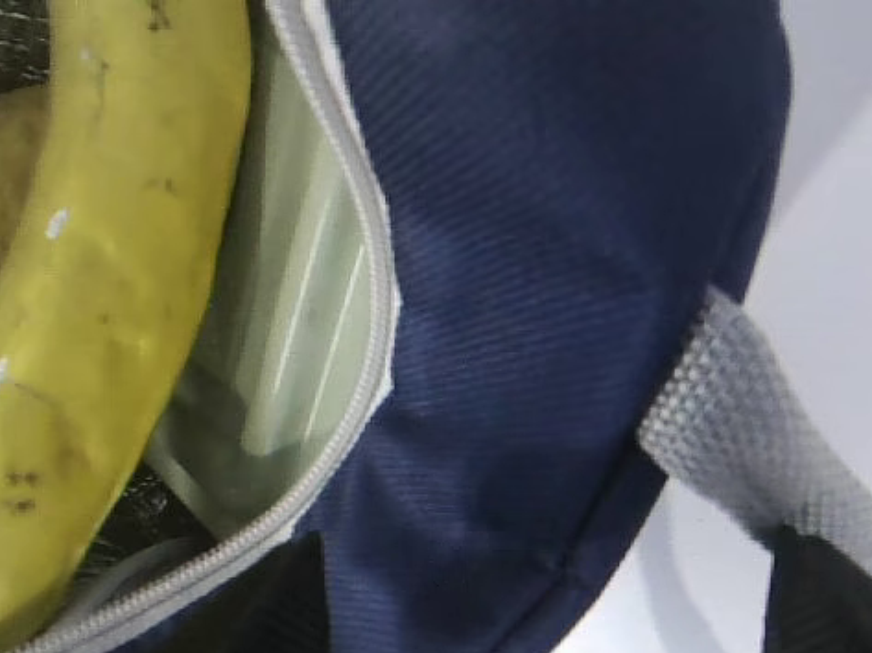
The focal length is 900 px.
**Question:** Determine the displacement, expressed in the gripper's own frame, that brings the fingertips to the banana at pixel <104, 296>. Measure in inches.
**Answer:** left by 3.0 in / up by 0.9 in / forward by 2.4 in

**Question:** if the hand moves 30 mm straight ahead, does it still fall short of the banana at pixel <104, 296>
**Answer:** yes

